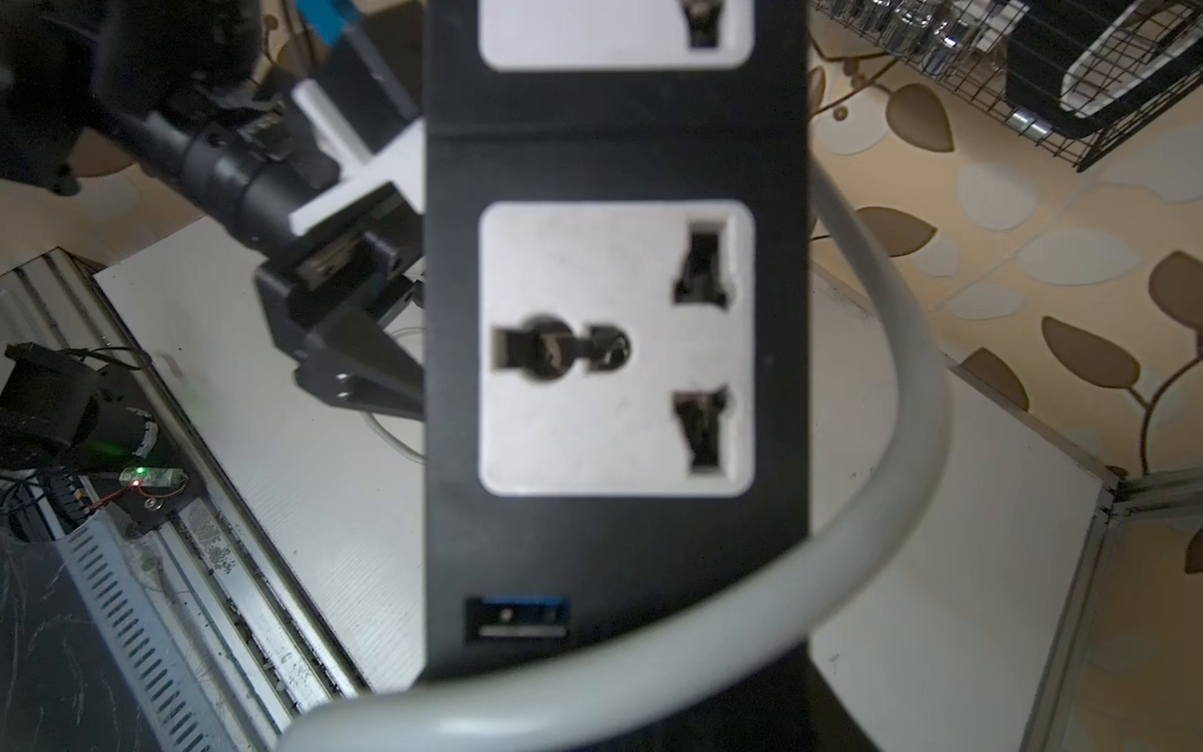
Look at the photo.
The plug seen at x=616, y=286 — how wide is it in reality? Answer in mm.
38 millimetres wide.

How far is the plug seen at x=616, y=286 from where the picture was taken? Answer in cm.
Close to 6.0 centimetres.

